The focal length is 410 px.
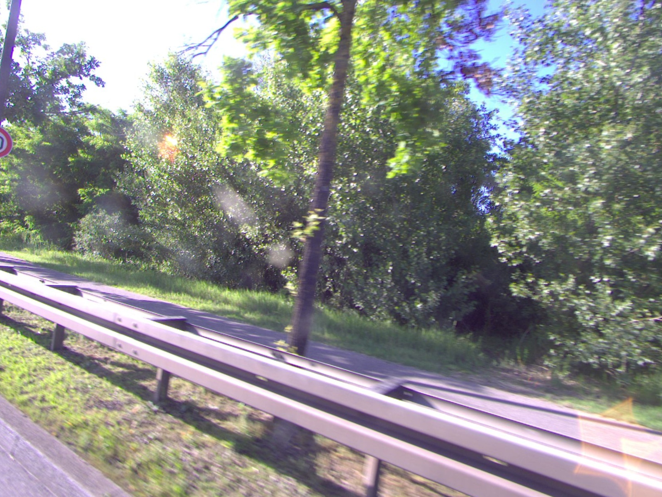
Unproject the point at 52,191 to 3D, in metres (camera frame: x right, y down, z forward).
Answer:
(-16.70, -3.30, 24.48)

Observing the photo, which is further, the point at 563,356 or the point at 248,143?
the point at 563,356

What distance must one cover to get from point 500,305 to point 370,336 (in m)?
5.39

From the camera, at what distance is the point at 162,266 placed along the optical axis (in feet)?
58.0

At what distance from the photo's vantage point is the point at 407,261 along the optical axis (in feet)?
28.1

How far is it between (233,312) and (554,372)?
6.22 m

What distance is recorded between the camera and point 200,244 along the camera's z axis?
13.5 meters

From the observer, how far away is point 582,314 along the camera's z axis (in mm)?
6253

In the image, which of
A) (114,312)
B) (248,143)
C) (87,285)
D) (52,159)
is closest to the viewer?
(248,143)

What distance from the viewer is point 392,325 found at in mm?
8118

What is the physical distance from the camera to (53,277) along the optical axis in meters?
12.2

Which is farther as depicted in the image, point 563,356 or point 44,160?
point 44,160

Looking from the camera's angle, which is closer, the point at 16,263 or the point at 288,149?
the point at 288,149

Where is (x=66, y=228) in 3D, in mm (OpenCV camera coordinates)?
(-17491, -1255, 26910)

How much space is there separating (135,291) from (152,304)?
2.22 m

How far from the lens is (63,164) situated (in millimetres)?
24609

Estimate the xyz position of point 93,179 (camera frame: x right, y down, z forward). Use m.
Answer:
(-14.61, -4.06, 25.14)

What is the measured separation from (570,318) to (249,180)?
7287 millimetres

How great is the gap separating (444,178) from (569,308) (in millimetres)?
3655

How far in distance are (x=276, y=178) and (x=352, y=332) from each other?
4176 mm

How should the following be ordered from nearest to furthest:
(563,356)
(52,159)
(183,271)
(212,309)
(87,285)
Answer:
(563,356) < (212,309) < (87,285) < (183,271) < (52,159)

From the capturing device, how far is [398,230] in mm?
9316

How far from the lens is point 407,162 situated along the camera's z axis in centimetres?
440
